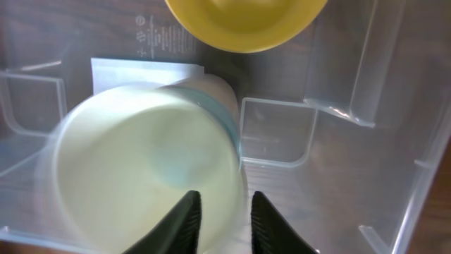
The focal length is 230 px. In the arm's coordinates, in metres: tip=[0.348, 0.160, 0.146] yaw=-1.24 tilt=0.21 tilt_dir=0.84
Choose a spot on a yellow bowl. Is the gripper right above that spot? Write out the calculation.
Yellow bowl: pixel (242, 25)
Spot straight below the gripper: (238, 124)
Offset right in the image ≈ 0.001 m
Offset up in the image ≈ 0.095 m
Image right, in the arm's axes = (cos(yaw), sin(yaw)) = (cos(-1.24), sin(-1.24)) = (0.325, -0.946)
Image up, in the arm's axes = (-sin(yaw), cos(yaw)) = (0.946, 0.325)
Move = offset right × image right + offset up × image up = 0.001 × (0.325, -0.946) + 0.095 × (0.946, 0.325) = (0.090, 0.030) m
New position = tip + move = (0.348, 0.160) + (0.090, 0.030) = (0.438, 0.190) m
Distance to move = √(0.090² + 0.030²) = 0.095 m
Lined up (within 0.02 m)? 0.095 ≥ 0.02, so no
